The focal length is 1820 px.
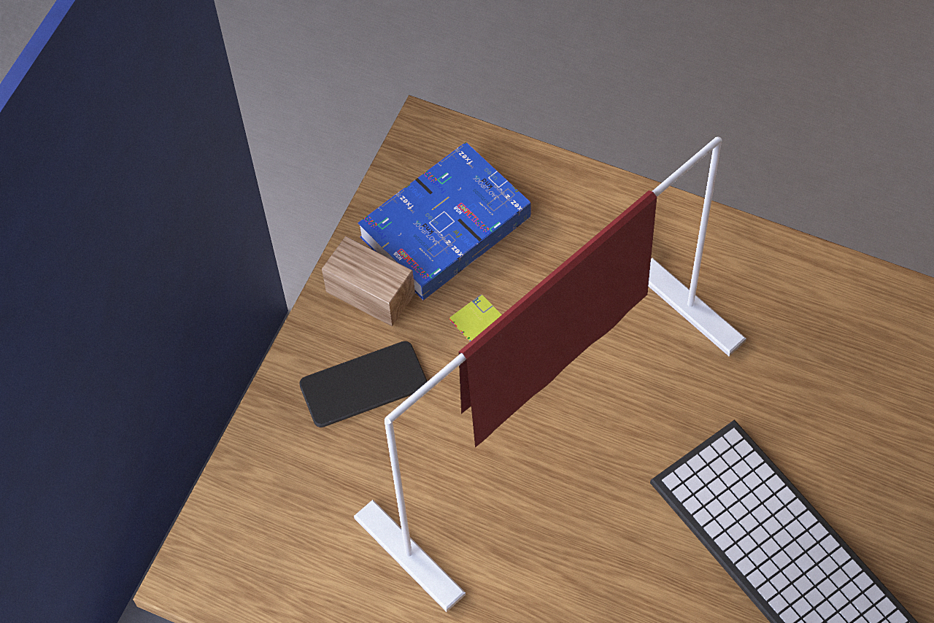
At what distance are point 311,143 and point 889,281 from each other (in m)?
1.43

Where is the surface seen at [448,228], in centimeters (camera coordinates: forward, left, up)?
(230.2, 2.3, 10.5)

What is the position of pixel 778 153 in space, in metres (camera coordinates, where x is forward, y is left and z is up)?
(3.380, -0.579, 0.293)

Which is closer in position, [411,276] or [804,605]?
[804,605]

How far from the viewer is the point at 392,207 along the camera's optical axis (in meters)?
2.32

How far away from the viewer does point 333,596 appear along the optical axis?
2111 mm

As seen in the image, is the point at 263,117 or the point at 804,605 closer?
the point at 804,605

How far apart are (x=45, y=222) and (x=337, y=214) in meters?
1.15

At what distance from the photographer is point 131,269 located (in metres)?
2.53

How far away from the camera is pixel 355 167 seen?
11.124ft

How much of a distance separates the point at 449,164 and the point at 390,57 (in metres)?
1.20

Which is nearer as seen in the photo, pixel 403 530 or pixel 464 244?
pixel 403 530

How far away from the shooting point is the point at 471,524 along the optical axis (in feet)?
7.05

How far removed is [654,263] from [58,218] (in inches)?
29.35

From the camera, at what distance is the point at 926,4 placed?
3.53 metres

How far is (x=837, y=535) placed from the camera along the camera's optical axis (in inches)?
83.27

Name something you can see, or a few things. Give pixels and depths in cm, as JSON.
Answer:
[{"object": "phone", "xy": [363, 384], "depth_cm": 223.1}, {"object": "block", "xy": [368, 281], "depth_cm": 224.0}]

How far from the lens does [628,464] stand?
85.82 inches
